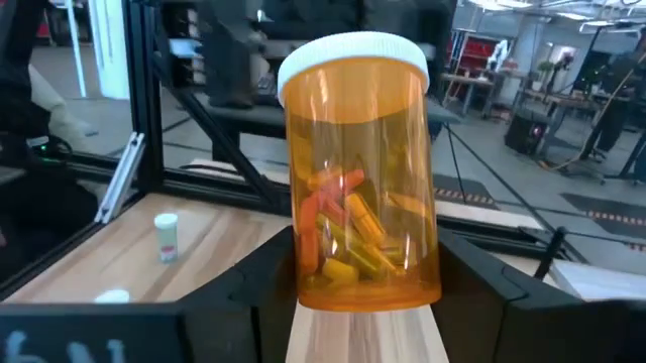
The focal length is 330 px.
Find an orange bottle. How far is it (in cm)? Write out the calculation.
Location: (353, 77)
Opposite edges: (350, 33), (366, 310)
Size in the image = √((366 − 350)² + (310 − 33)²) = 277 px
Physical size ≈ 7.1 cm
Distance = focal length × physical size / size in the image = 330 × 7.1 / 277 = 8.5 cm
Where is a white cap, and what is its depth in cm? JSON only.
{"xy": [355, 44], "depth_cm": 8.6}
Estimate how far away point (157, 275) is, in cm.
40.5
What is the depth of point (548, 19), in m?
4.214
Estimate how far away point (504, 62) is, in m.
4.533
